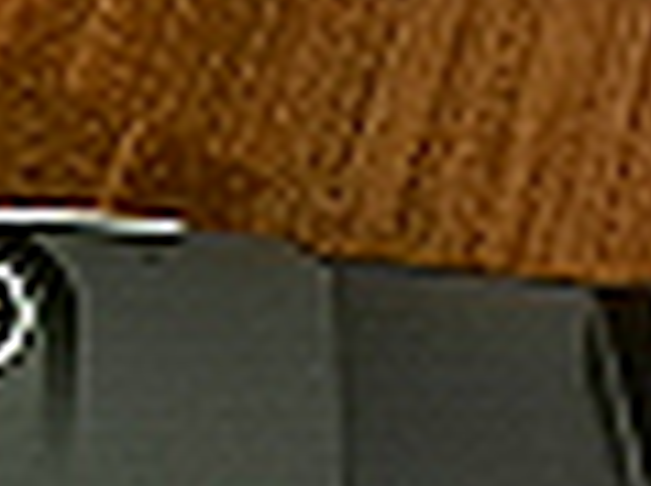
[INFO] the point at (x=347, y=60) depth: 0.860 meters.
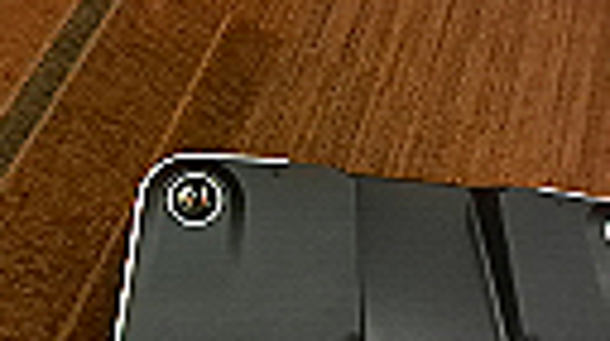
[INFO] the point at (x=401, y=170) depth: 0.831 meters.
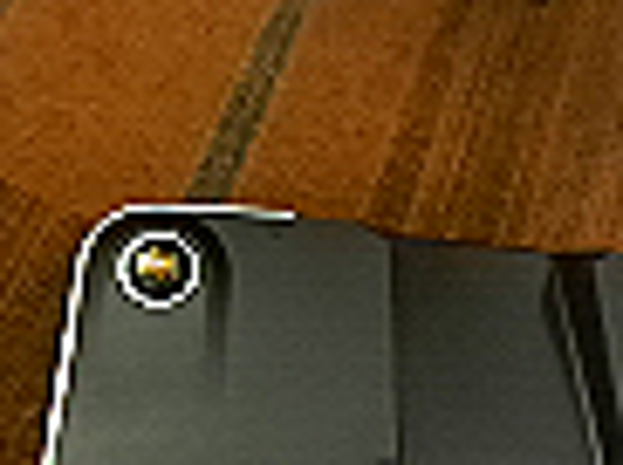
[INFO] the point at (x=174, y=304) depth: 0.444 meters.
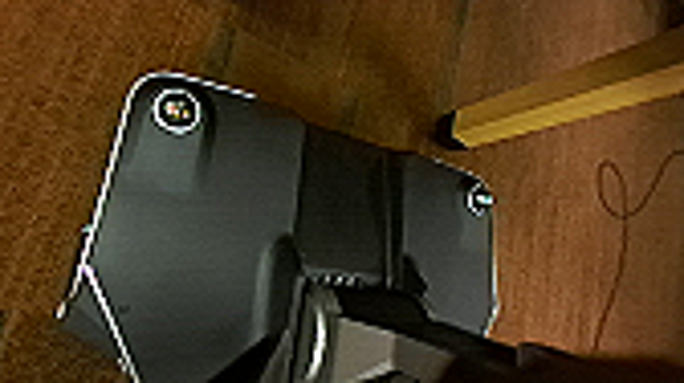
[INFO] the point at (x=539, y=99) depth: 0.809 meters.
